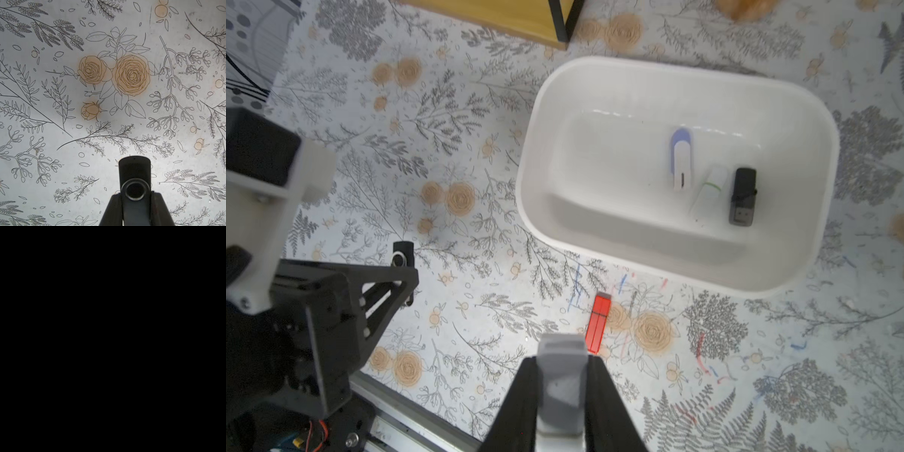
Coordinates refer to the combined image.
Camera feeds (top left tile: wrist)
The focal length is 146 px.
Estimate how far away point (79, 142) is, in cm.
16.0
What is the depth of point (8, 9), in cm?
13.4
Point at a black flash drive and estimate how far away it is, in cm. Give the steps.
Pixel: (133, 173)
Edges: (121, 198), (150, 198)
Size in pixels = 150 − 121 = 29 px
True size ≈ 1.7 cm
Depth = focal length × true size / size in pixels = 146 × 1.7 / 29 = 8.6 cm
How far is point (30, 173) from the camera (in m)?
0.162
